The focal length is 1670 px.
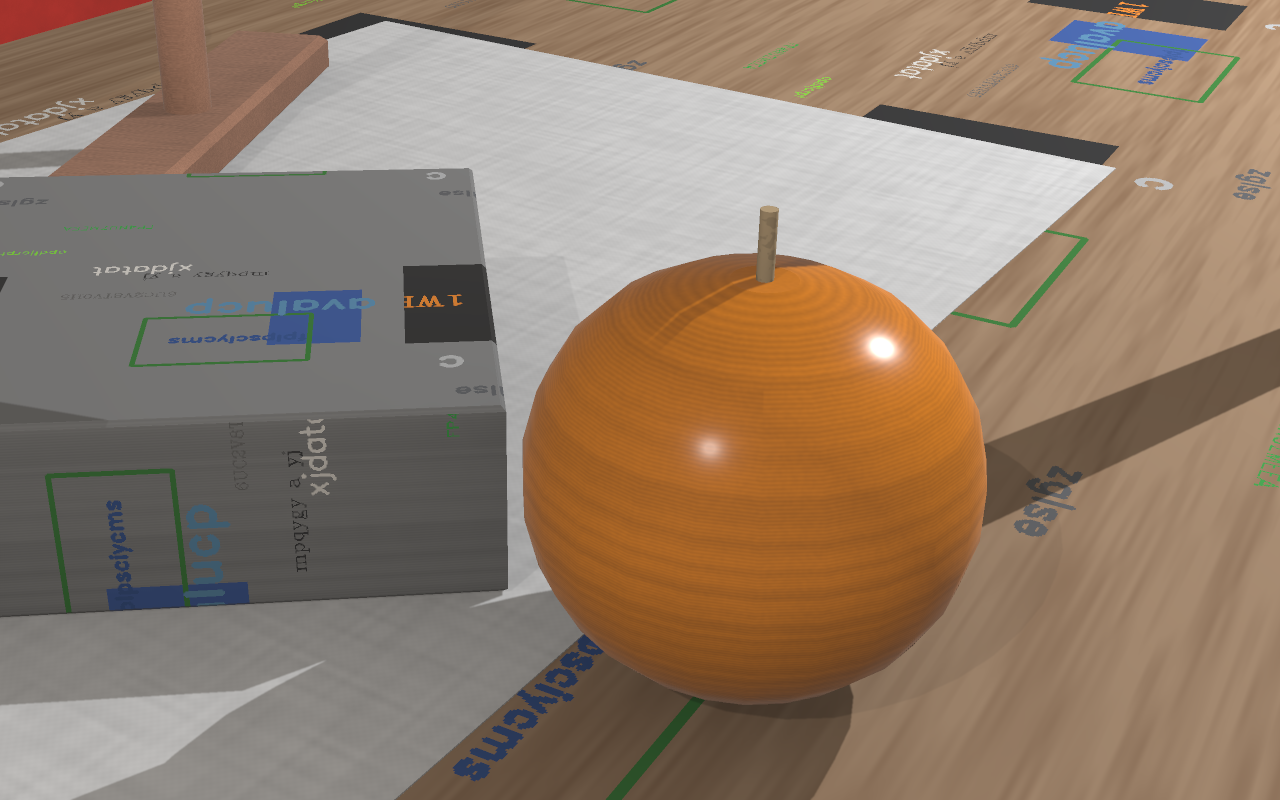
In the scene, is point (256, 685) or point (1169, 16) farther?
point (1169, 16)

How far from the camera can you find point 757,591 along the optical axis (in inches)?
8.32

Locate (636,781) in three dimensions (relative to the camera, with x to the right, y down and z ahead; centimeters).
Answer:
(0.0, 5.2, 22.8)

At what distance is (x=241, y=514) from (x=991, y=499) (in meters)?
0.131

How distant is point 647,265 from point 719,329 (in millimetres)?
174

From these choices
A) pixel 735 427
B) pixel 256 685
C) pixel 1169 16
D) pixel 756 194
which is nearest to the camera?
pixel 735 427

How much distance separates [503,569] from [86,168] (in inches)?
7.73

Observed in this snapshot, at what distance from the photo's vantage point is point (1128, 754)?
236 millimetres

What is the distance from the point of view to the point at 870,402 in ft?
0.701

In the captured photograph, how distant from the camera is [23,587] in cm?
25.5

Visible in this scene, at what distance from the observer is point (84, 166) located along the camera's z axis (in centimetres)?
40.5

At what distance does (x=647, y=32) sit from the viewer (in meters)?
0.576

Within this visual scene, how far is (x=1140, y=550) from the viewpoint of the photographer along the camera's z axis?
285mm

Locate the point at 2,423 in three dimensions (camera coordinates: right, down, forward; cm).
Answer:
(-9.3, 0.3, 24.3)

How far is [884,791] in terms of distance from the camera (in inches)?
8.97

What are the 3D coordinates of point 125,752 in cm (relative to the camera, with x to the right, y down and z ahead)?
(-7.1, 4.9, 23.0)

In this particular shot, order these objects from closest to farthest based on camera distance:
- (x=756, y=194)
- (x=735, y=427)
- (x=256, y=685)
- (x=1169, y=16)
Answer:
1. (x=735, y=427)
2. (x=256, y=685)
3. (x=756, y=194)
4. (x=1169, y=16)

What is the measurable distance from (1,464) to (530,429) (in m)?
0.079

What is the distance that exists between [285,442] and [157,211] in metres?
0.091

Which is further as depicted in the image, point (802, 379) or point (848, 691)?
point (848, 691)

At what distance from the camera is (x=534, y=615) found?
0.861 ft

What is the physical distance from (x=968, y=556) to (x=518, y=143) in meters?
0.267
